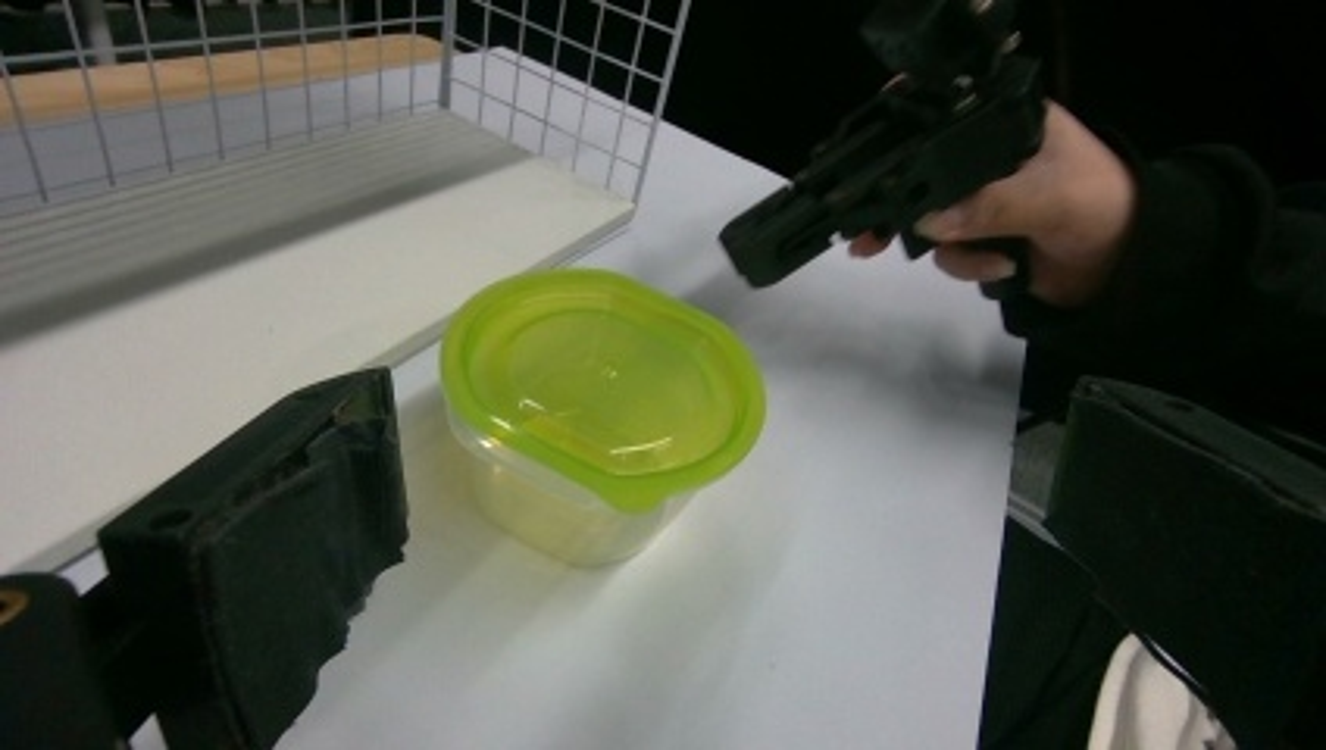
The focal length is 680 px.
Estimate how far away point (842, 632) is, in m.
0.240
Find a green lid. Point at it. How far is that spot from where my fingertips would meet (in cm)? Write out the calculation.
Where the fingertips would meet: pixel (721, 420), depth ≈ 11.4 cm
Green lid: pixel (595, 376), depth ≈ 23.4 cm
Forward = object depth - fingertip depth = 23.4 - 11.4 = 12.0 cm
Right of the fingertips ≈ -3.3 cm
Down from the fingertips ≈ -0.7 cm
Total distance = √(forward² + right² + down²) = √(12.0² + (-3.3)² + (-0.7)²) = 12.5 cm
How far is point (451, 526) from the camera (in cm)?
22.9
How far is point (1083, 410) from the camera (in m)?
0.081
